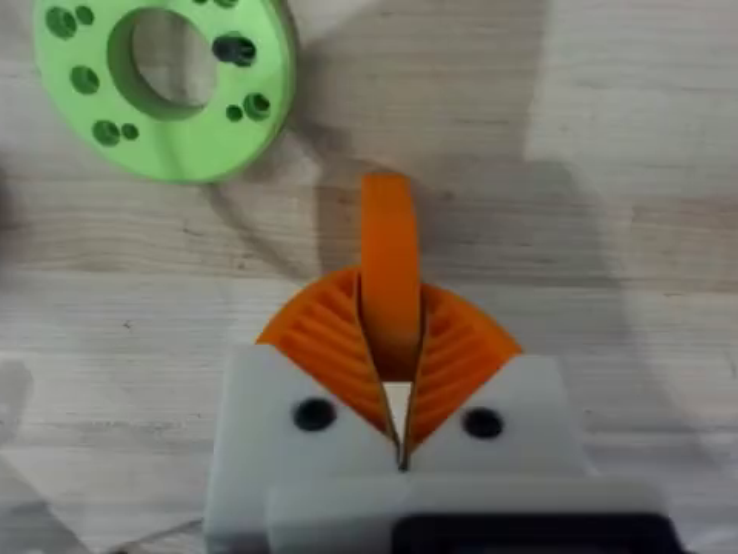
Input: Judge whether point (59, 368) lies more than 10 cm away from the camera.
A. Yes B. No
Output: A
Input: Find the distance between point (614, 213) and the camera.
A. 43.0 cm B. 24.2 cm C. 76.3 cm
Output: B
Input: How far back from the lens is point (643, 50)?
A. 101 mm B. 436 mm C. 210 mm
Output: C
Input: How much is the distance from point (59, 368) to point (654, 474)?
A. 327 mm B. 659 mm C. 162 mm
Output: A
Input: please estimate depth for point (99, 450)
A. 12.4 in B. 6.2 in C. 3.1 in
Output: A
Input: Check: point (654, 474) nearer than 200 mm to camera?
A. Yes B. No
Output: B
